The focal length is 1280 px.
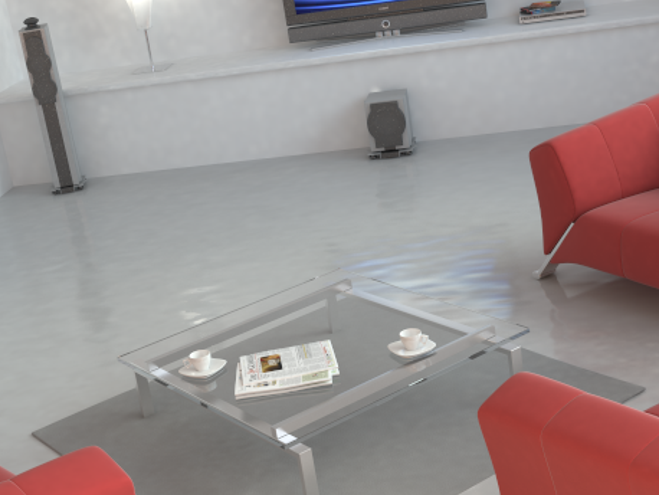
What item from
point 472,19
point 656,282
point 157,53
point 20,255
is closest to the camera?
point 656,282

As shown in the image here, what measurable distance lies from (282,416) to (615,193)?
81.8 inches

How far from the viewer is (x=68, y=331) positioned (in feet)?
20.1

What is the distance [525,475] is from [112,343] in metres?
3.01

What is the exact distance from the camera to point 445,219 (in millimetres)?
6884

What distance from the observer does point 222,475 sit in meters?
4.52

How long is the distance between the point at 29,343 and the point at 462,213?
240cm

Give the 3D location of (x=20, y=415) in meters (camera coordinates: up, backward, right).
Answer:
(-0.70, -5.30, -1.28)

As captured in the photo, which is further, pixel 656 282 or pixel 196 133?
pixel 196 133

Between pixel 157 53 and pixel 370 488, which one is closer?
pixel 370 488

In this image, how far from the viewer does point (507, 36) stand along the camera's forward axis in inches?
321

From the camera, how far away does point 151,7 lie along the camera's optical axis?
9.09m

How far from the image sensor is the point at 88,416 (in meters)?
5.15

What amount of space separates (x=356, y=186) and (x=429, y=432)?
3325 millimetres

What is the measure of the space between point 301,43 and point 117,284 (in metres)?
2.96

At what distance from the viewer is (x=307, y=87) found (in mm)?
8510

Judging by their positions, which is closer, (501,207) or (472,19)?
(501,207)

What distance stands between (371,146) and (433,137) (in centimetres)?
50

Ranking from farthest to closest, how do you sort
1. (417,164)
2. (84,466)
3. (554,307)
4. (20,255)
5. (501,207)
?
(417,164)
(20,255)
(501,207)
(554,307)
(84,466)

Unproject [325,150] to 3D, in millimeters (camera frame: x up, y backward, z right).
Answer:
(657, -8639, -25)

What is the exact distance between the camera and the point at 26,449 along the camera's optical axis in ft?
16.3

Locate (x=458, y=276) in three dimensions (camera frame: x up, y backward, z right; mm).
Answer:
(-140, -6038, 609)

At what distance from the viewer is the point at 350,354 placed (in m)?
4.64
